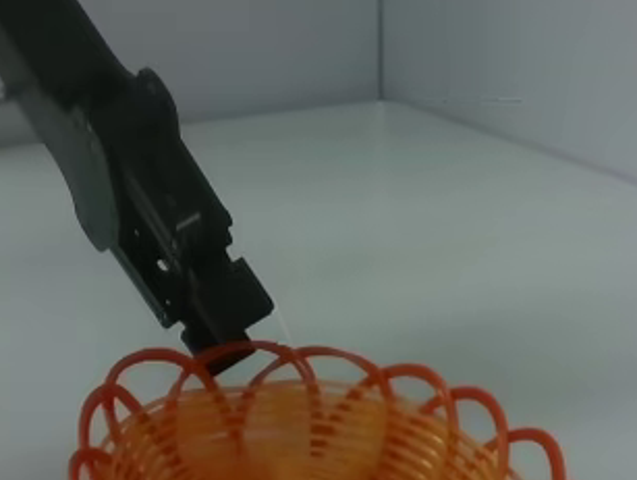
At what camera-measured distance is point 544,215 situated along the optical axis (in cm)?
67.0

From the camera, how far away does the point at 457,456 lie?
35.7cm

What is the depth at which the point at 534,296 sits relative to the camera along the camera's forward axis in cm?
55.6

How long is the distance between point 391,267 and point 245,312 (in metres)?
0.219

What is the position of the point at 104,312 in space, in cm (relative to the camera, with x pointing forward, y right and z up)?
(55.0, -9.4, -3.2)

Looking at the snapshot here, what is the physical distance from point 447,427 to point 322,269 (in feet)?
0.784

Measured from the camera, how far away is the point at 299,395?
0.396 m

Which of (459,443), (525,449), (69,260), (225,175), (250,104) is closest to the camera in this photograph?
(459,443)

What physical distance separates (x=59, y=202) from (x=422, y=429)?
39.1cm

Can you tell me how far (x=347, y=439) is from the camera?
0.385 metres

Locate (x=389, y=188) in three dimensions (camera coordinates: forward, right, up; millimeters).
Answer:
(731, 41, 30)

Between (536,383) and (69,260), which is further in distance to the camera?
(69,260)

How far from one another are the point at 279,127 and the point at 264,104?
4.6cm

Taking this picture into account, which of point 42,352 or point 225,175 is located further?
point 225,175

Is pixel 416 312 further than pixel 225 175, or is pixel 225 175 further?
pixel 225 175

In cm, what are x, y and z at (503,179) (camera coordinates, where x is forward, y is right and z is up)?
(73.9, 10.8, 3.5)

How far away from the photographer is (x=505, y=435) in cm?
34.2

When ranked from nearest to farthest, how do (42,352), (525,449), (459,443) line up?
(459,443) < (525,449) < (42,352)

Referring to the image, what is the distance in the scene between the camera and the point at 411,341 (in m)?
0.509

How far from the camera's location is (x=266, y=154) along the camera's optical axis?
812 mm

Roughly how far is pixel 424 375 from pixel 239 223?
30.6 centimetres

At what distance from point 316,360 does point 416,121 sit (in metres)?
0.430

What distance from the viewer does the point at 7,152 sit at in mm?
828
